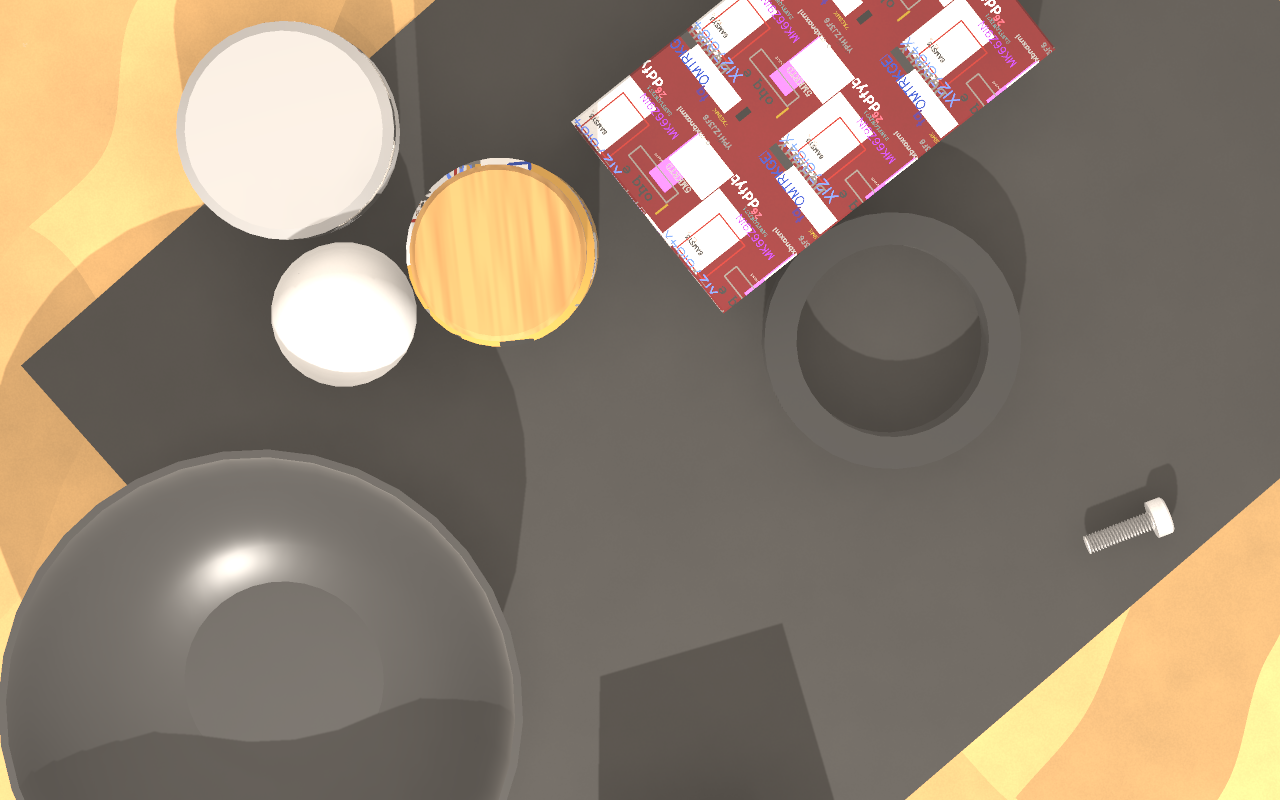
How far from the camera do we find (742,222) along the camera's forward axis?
1038 millimetres

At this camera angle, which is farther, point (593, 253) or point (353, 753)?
point (353, 753)

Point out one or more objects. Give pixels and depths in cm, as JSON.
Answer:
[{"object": "ball", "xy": [343, 314], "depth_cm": 104.4}, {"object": "jar", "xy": [501, 251], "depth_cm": 97.6}]

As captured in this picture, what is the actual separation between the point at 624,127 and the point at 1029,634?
268 mm

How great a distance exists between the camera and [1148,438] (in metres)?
1.10

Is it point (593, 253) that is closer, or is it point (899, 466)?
point (593, 253)

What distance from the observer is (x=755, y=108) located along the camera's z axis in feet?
3.40

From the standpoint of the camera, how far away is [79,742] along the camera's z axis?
108.2 centimetres

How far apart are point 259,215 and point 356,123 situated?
0.171ft

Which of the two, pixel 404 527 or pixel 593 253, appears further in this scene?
pixel 404 527

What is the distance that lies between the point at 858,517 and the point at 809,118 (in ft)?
0.56

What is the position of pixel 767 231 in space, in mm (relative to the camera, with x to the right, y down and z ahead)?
(48, -64, 1038)

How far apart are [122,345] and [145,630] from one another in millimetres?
115

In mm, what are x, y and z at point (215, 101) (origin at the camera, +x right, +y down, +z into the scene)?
(-165, -116, 1061)

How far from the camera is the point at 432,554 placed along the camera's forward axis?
1.07 meters

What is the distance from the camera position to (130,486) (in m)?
1.03

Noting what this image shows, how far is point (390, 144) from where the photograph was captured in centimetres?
106.5

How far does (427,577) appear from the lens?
108.4 centimetres
